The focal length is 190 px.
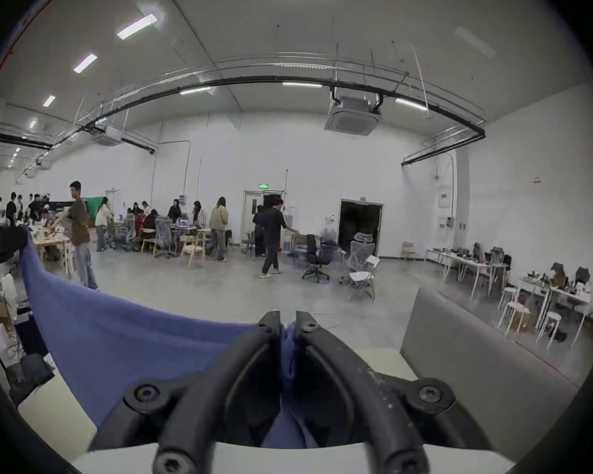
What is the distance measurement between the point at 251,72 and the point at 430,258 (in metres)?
9.009

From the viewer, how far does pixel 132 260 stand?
3677mm

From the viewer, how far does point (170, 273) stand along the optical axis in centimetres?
344.3

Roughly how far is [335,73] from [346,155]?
3190 millimetres

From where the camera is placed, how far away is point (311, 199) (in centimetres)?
675.5

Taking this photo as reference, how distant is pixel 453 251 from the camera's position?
15.009ft

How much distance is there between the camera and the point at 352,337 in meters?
2.144

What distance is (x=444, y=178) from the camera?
588.5cm

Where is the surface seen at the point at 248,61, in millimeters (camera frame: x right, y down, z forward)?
(-1166, -4356, 3405)

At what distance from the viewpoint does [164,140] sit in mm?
6485

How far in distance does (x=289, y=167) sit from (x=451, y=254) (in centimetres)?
593.3

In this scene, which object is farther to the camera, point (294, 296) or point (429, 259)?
point (429, 259)

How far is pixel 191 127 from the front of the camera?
6466 millimetres

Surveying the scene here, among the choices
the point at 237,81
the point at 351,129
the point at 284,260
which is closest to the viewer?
the point at 237,81

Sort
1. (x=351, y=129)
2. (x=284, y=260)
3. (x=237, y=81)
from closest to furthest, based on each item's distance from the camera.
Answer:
(x=237, y=81), (x=351, y=129), (x=284, y=260)

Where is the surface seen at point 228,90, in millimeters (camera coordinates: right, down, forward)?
(-2198, -4769, 4869)

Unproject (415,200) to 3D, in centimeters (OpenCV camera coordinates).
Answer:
(465.9, -137.5, 658.3)

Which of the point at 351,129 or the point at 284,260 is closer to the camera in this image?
the point at 351,129

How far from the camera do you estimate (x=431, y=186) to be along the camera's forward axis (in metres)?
6.461

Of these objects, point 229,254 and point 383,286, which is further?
point 229,254

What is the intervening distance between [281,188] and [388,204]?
3.997 meters

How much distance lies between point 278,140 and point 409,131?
5.328 m

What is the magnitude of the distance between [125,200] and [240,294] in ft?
27.160
